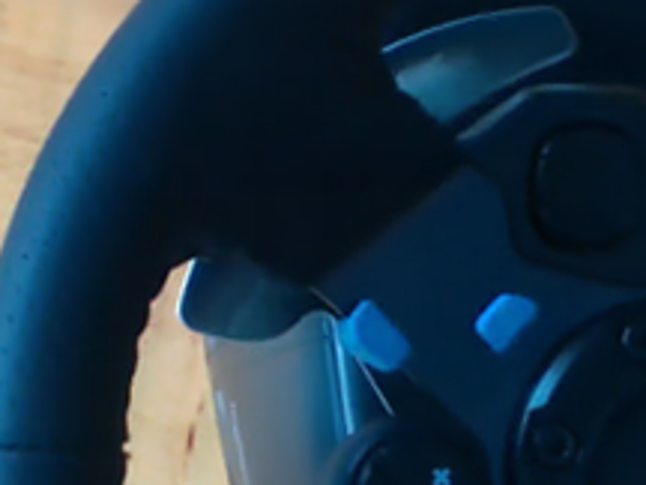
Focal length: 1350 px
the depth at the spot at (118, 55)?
Approximately 237 mm.
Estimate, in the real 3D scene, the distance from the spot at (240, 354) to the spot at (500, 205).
They're about 64 mm apart.
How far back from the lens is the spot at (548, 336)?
Depth: 264 mm.
